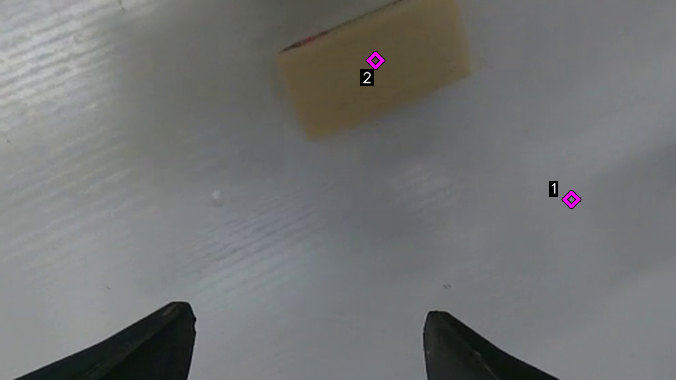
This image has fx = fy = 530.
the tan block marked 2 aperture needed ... 3.2 cm
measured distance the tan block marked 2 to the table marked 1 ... 11.7 cm
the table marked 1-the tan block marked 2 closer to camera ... the tan block
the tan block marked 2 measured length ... 6.1 cm
